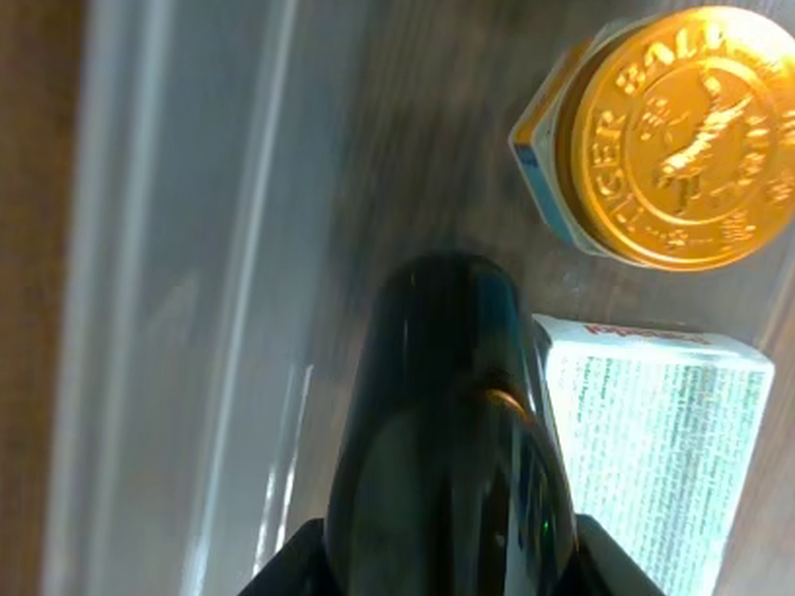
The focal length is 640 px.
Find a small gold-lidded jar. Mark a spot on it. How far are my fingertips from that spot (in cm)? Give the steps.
Where the fingertips would meet: pixel (449, 551), depth ≈ 9.5 cm
Small gold-lidded jar: pixel (669, 131), depth ≈ 9.1 cm
Forward = object depth - fingertip depth = 9.1 - 9.5 = -0.4 cm
Right of the fingertips ≈ 3.2 cm
Down from the fingertips ≈ -6.2 cm
Straight-line distance = sqrt(forward^2 + right^2 + down^2) = sqrt((-0.4)^2 + 3.2^2 + (-6.2)^2) = 7.0 cm
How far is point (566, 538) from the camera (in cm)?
8.0
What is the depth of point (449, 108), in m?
0.14
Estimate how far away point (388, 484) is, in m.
0.08
